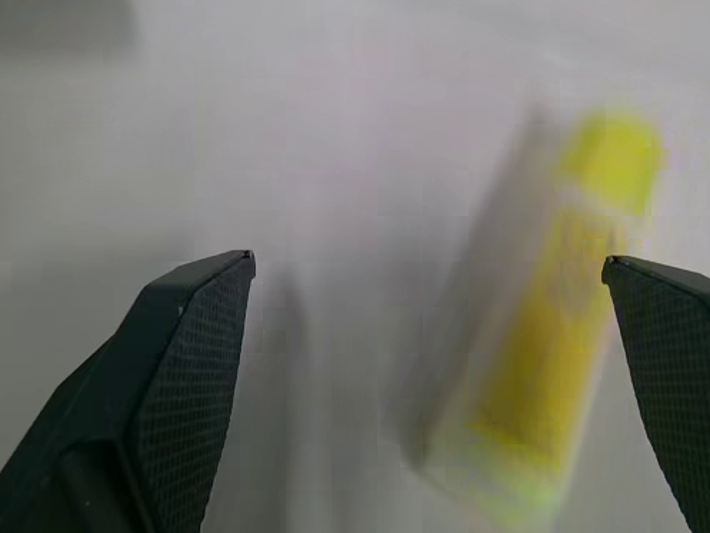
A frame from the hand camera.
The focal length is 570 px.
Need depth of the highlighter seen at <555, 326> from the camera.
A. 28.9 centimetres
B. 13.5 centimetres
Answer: B
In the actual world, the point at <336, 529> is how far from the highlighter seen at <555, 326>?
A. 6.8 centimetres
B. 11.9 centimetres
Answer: A
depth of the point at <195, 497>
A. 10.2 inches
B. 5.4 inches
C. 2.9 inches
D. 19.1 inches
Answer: C
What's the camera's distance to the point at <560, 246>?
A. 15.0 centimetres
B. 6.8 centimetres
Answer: A
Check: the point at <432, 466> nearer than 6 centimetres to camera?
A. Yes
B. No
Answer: B
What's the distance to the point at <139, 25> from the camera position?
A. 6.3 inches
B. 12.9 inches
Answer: A
